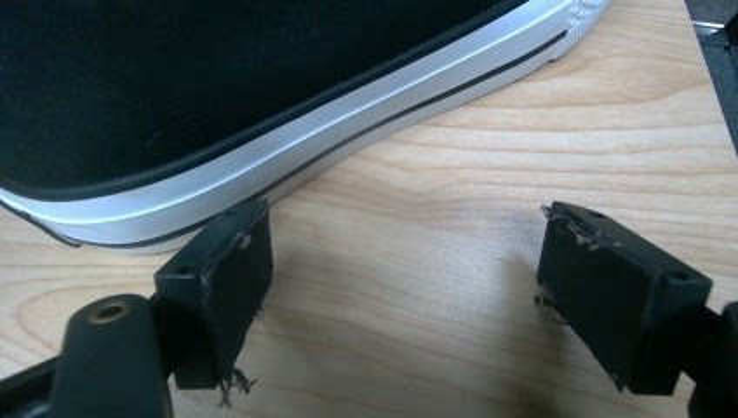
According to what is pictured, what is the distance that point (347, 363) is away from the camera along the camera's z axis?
9.6 centimetres

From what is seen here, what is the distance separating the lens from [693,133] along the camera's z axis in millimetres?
128

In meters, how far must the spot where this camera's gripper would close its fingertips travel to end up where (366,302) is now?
0.023

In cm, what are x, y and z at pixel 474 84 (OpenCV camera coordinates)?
(3.5, -4.1, 12.5)

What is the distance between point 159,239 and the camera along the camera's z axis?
0.098m

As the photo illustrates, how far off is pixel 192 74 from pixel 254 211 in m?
0.032

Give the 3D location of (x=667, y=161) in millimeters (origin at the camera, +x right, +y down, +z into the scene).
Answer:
(98, -16, 123)

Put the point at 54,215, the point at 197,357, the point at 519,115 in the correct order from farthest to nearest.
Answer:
the point at 519,115 > the point at 54,215 > the point at 197,357

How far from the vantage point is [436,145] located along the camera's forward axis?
12.7 centimetres

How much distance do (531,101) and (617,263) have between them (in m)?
0.085

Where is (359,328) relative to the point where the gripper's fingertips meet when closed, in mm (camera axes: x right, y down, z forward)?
(-11, 25, -13)

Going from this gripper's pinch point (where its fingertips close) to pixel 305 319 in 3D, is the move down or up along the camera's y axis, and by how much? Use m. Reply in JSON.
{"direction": "down", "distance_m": 0.023}

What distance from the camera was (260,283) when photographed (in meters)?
0.084

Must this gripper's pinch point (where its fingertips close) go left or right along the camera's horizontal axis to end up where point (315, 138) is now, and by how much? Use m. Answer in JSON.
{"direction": "left", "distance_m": 0.023}

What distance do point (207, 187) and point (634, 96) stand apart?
147mm

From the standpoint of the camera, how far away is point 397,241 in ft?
0.364

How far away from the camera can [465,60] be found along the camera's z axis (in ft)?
0.365

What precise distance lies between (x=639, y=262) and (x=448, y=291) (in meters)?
0.049

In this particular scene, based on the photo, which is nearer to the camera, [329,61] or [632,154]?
[329,61]

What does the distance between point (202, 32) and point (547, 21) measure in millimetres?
102

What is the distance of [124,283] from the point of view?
10.6cm

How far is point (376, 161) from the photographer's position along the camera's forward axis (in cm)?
12.4

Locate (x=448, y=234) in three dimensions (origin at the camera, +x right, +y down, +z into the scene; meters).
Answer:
(0.024, 0.008, 0.112)

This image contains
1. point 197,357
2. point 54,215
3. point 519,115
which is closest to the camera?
point 197,357

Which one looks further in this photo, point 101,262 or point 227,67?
point 101,262

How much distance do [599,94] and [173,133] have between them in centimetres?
14.0

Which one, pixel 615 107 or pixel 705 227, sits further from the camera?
pixel 615 107
